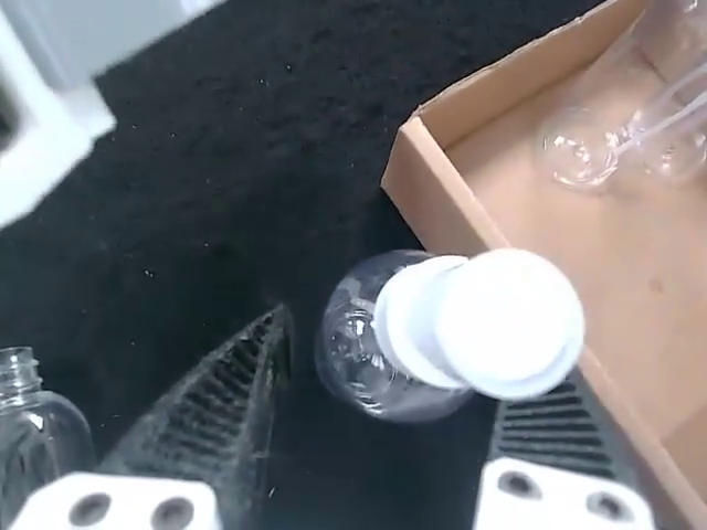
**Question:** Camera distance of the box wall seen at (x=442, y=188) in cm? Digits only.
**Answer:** 16.0

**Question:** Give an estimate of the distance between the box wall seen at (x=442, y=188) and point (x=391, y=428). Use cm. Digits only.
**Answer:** 9.2

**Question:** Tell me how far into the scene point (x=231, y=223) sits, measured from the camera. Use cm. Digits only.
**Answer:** 20.5

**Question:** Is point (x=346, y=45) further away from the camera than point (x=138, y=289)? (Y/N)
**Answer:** Y

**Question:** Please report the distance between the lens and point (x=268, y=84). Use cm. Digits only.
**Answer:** 22.2

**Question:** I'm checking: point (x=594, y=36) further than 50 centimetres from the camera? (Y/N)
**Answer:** N

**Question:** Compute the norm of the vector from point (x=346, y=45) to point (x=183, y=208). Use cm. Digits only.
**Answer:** 10.4

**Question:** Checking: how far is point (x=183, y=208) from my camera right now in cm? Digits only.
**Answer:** 20.6

